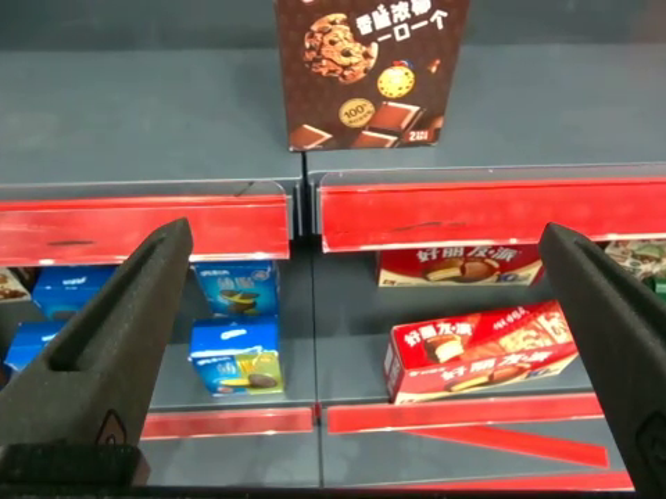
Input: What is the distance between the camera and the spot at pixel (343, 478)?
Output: 82.8cm.
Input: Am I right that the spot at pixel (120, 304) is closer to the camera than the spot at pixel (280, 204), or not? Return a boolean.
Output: True
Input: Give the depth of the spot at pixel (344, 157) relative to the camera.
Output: 28.1cm.
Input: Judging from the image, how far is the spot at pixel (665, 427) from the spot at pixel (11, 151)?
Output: 33.3cm.
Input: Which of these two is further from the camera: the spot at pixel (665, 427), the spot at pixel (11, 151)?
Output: The spot at pixel (11, 151).
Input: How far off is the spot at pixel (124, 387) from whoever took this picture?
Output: 8.5cm.
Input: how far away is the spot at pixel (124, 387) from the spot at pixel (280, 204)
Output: 19.2cm.
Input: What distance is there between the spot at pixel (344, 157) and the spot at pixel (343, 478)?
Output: 72.8cm.
